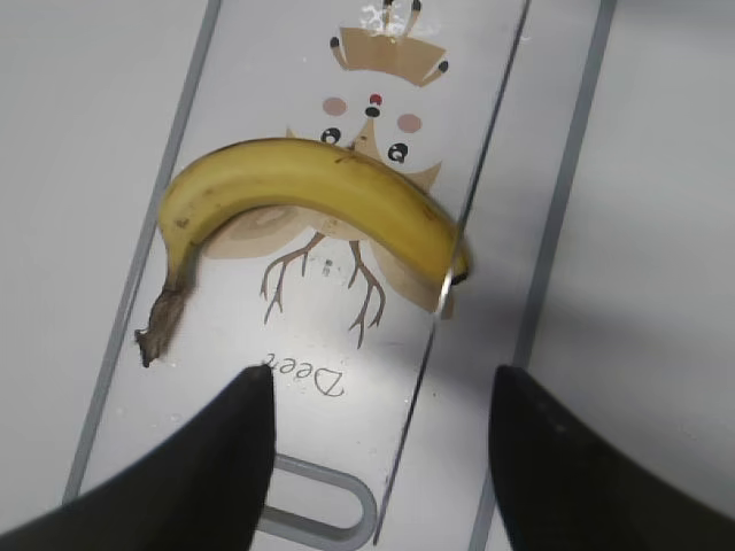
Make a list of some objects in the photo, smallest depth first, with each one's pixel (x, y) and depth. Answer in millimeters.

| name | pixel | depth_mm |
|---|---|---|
| yellow banana | [356, 188] | 280 |
| white cutting board | [271, 69] | 319 |

